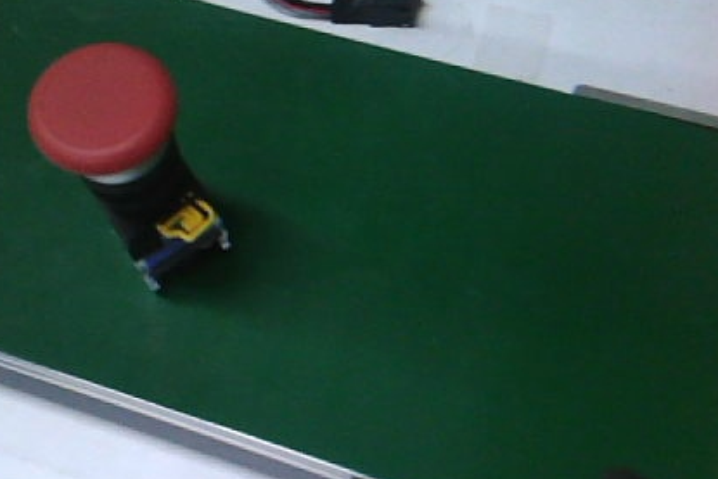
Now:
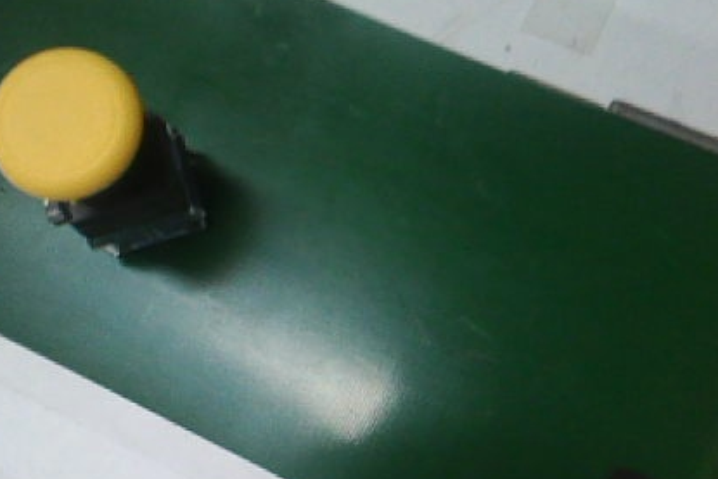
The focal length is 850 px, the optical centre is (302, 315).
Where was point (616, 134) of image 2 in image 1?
[583, 113]
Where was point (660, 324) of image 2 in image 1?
[665, 272]
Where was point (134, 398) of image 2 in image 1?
[167, 410]
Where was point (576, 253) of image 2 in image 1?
[575, 220]
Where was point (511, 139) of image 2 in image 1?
[495, 130]
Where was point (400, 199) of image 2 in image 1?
[403, 193]
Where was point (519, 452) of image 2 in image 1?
[560, 407]
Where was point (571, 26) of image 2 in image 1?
[515, 67]
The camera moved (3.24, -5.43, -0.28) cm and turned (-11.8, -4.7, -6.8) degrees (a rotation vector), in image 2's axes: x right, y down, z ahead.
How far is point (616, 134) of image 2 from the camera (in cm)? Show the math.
Match in image 1: (583, 113)
Lens distortion: small
Without the rotation = (583, 113) rotated by (11.8, 4.7, 6.8) degrees = (722, -50)
Shift in y = -50 - 134 = -184 px
Pixels from centre = -50 - 315 = -365 px
Depth = (focal length * move down - pixels from centre * move ahead) / shift = (850 * (-5.43) - (-365) * (-0.28)) / (-184) = (-4615.5 - 102.2) / (-184) = -4717.7 / (-184) = 25.6 cm
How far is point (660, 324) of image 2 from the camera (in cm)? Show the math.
Match in image 1: (665, 272)
Lens distortion: small
Without the rotation = (665, 272) rotated by (11.8, 4.7, 6.8) degrees = (776, 138)
Shift in y = 138 - 324 = -186 px
Pixels from centre = 138 - 315 = -177 px
Depth = (focal length * move down - pixels from centre * move ahead) / shift = (850 * (-5.43) - (-177) * (-0.28)) / (-186) = (-4615.5 - 49.56) / (-186) = -4665.06 / (-186) = 25.1 cm
